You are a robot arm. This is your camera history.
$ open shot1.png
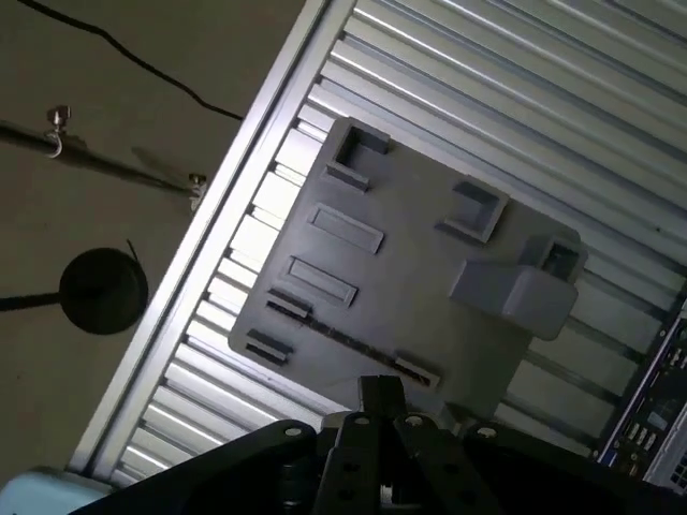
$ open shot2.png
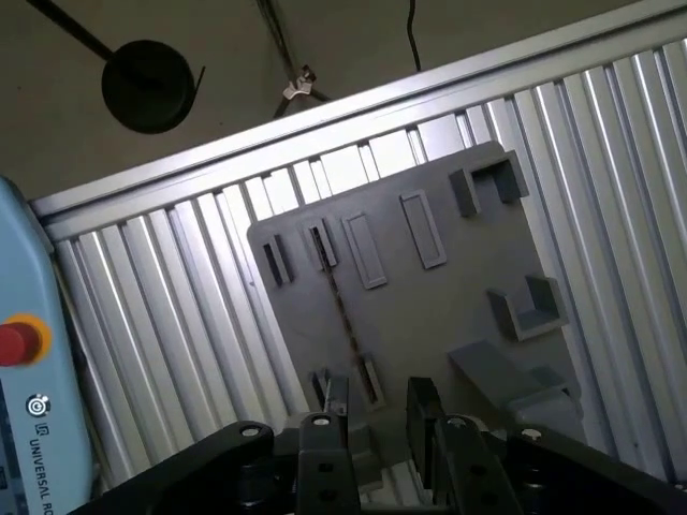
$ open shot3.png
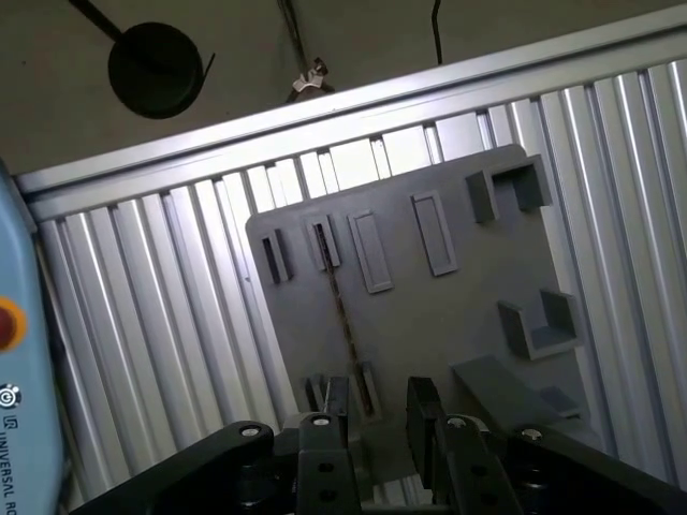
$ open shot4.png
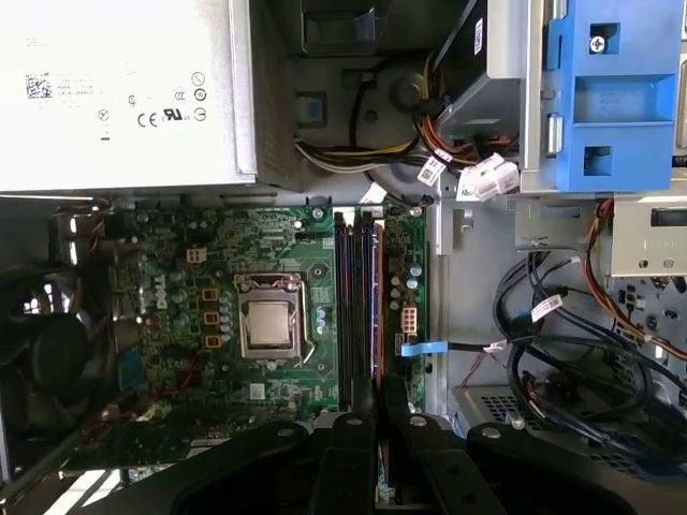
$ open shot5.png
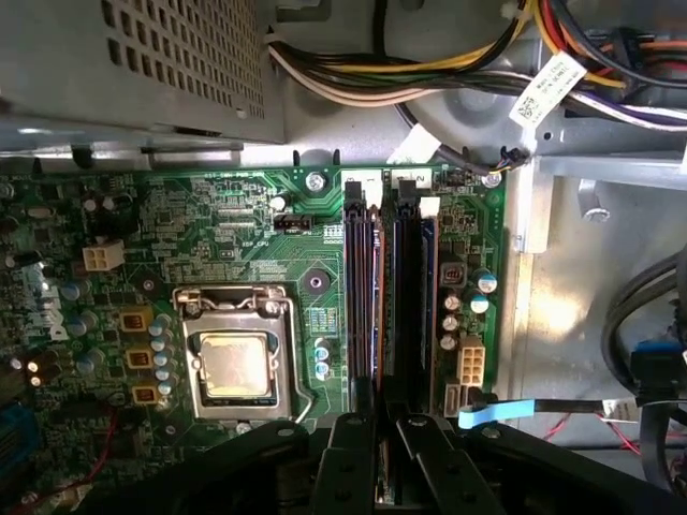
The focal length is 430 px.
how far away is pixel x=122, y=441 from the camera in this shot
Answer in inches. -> 8.3 in
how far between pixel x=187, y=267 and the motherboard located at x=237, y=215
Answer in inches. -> 1.3 in
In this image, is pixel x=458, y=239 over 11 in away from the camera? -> Nope
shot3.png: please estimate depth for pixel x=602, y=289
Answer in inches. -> 12.2 in
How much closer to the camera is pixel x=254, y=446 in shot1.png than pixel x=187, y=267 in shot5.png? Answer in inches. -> 3.3 in
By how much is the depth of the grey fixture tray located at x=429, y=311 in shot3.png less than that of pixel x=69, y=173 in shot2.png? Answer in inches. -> 32.1 in
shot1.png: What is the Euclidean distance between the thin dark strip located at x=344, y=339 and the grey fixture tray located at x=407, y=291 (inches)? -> 2.4 in
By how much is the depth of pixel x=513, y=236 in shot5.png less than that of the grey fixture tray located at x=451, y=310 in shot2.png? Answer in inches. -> 5.4 in
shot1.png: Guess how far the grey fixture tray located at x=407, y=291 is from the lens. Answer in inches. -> 13.1 in
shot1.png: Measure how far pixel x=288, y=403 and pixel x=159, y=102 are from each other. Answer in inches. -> 42.0 in
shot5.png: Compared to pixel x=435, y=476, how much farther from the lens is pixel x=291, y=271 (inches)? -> 4.0 in
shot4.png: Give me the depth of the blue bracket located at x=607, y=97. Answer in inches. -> 6.2 in
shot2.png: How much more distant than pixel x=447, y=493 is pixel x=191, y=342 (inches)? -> 9.6 in
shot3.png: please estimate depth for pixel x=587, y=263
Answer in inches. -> 12.2 in
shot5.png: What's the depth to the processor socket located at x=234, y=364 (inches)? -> 7.5 in
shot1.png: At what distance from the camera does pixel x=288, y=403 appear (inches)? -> 13.5 in
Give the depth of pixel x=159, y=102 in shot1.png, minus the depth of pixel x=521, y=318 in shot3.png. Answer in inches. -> 34.2 in
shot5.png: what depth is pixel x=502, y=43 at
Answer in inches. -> 6.0 in
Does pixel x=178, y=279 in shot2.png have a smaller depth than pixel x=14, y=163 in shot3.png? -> Yep
